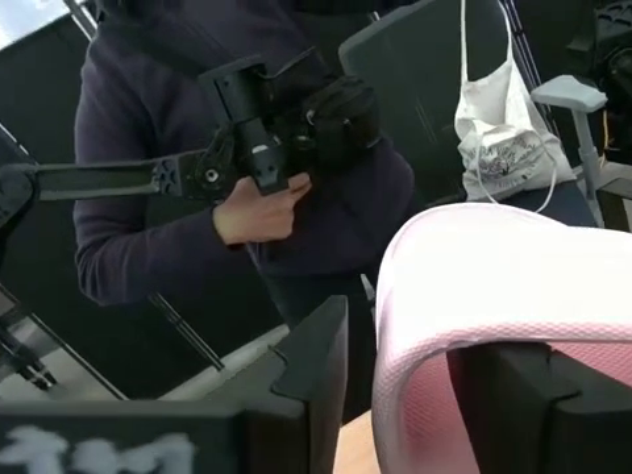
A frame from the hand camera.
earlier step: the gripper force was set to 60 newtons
- What's the length of the vector from the spot at (553, 171) to the person seen at (263, 215)?
- 83.3 centimetres.
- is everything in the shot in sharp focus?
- no, the image is a bit soft and the white marks at the bottom left are blurry.
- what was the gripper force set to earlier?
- 60 newtons
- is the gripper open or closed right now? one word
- open
- What is the distance between the camera and the spot at (50, 136)?
- 185.3 centimetres.
- How far off is the spot at (494, 74) from whoever took this picture?
- 108.3 centimetres.
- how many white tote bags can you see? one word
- one
